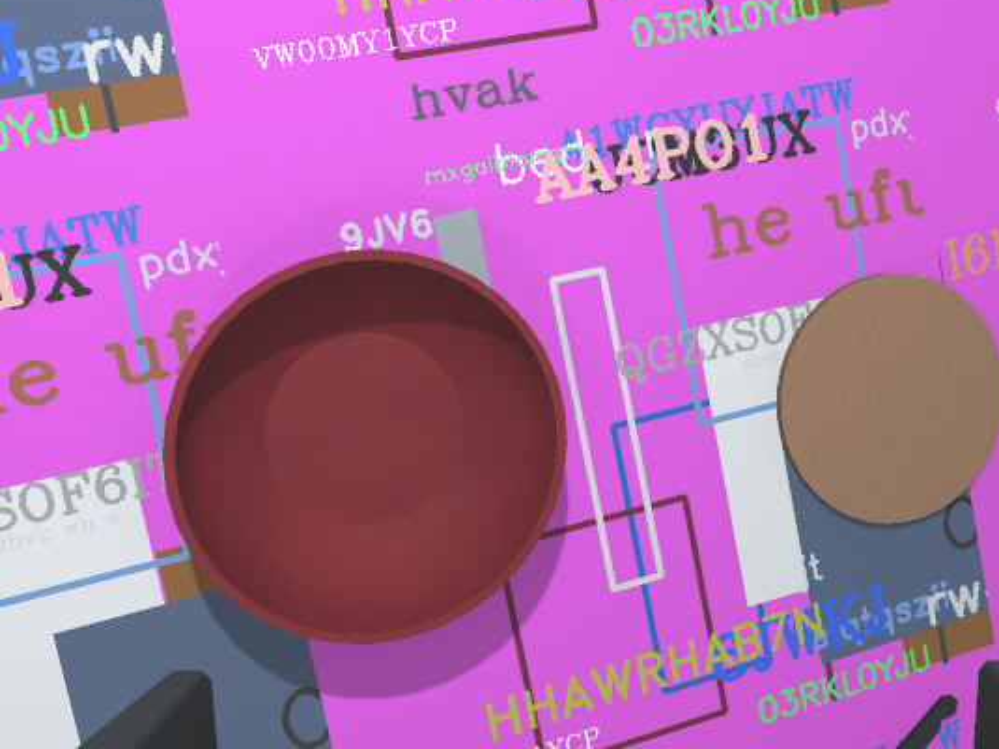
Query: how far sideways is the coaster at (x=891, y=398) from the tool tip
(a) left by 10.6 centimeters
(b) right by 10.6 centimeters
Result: b
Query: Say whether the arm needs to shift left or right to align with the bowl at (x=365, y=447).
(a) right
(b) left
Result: b
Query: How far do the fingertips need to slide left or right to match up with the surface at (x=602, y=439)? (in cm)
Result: Right by 0.4 centimeters.
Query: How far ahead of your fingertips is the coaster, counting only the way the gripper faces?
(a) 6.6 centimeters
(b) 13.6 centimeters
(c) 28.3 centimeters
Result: c
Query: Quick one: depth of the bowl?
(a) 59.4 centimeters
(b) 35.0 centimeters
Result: b
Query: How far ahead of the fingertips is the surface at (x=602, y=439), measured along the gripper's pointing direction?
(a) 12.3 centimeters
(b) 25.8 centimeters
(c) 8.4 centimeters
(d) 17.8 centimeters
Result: b
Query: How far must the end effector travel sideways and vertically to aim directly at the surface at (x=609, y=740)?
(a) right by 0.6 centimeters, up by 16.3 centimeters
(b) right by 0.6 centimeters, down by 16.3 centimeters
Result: b
